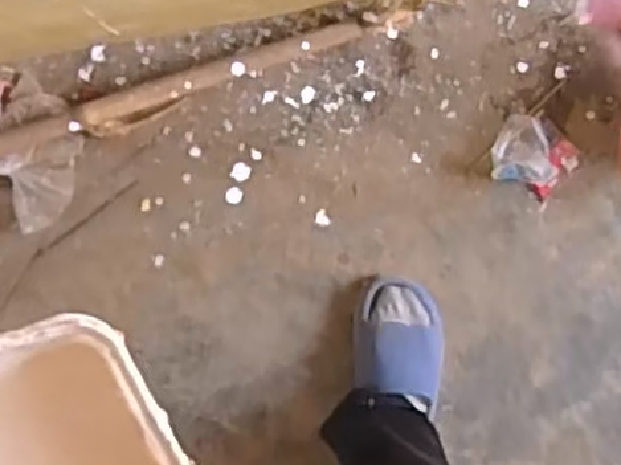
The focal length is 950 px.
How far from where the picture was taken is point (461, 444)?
1369 mm

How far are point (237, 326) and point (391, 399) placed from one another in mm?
242

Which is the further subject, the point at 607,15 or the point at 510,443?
the point at 510,443

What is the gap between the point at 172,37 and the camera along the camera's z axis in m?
1.29

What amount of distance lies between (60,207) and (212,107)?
24.3 cm

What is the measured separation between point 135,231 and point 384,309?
359 millimetres

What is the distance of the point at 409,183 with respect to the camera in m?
1.32

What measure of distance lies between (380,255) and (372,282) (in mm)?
44

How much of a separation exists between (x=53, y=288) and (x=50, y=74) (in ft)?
0.95

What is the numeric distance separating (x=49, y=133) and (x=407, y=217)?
0.49m

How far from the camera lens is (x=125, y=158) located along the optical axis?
4.345 ft

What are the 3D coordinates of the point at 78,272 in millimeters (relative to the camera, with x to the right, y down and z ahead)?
(-313, 52, 1360)

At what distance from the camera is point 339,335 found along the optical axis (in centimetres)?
133.3

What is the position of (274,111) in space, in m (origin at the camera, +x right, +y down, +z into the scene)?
(-0.048, -0.166, 1.307)

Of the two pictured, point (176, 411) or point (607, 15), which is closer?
point (607, 15)

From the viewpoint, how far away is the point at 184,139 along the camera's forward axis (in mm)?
1320

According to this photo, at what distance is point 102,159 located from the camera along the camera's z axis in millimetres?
1319

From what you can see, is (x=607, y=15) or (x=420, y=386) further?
(x=420, y=386)

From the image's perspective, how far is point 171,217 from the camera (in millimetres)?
1336

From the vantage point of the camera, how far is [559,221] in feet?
4.31

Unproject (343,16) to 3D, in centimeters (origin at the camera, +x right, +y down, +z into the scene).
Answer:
(4.5, -29.3, 127.4)
